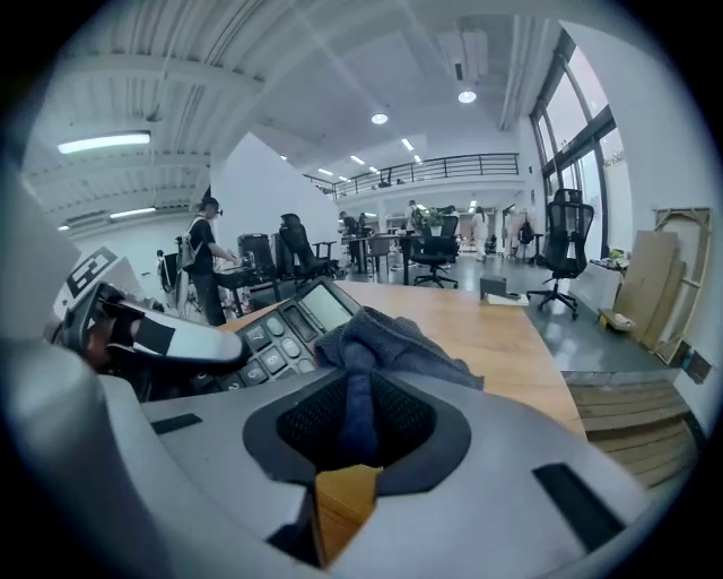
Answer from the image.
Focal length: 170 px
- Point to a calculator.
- (284, 334)
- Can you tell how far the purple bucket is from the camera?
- This image doesn't seem to have a purple bucket in it.
